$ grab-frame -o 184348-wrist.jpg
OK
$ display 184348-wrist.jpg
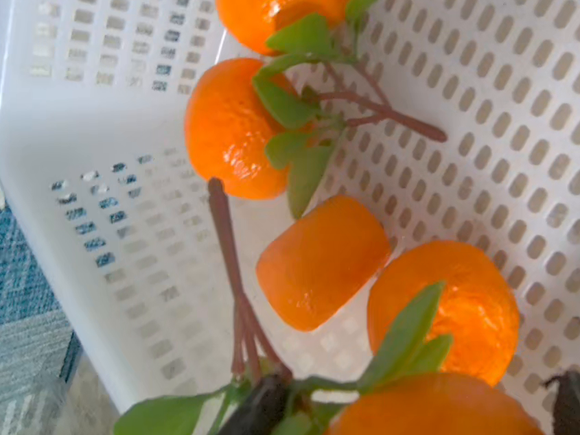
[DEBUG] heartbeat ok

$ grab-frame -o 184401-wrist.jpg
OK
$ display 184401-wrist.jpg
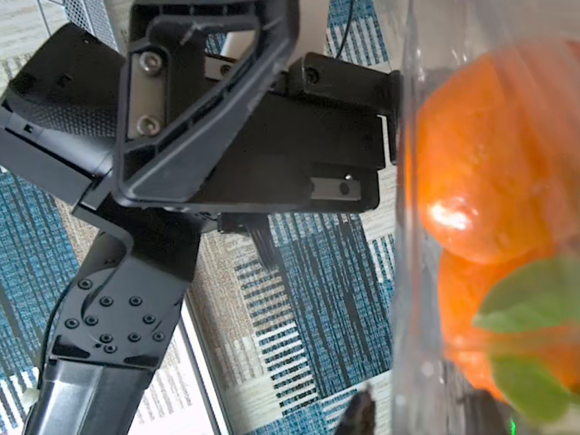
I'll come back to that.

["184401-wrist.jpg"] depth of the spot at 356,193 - 23.0 cm
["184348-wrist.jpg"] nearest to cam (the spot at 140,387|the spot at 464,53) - The spot at 464,53
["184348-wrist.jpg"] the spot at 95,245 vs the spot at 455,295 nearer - The spot at 455,295
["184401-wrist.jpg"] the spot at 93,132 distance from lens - 25.8 cm
